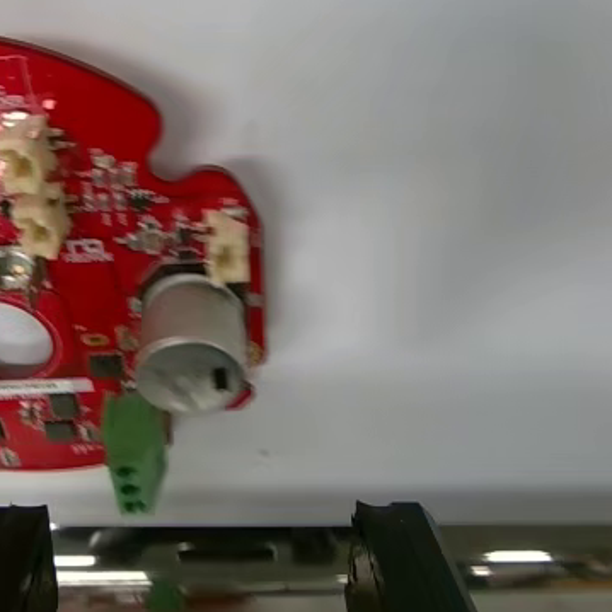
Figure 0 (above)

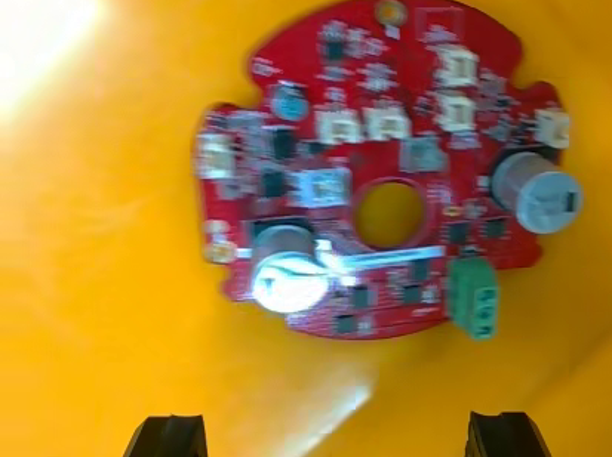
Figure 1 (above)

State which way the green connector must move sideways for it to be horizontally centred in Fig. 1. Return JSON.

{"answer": "left"}

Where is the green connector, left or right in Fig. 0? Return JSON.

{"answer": "left"}

